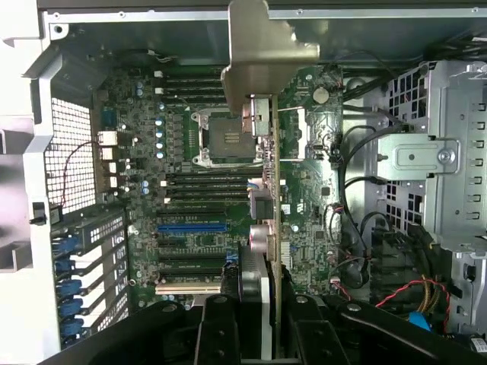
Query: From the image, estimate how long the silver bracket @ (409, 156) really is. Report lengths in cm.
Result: 8 centimeters
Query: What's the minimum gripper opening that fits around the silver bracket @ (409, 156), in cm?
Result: 5 centimeters
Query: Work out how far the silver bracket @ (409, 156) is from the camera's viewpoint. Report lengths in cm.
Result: 31 centimeters
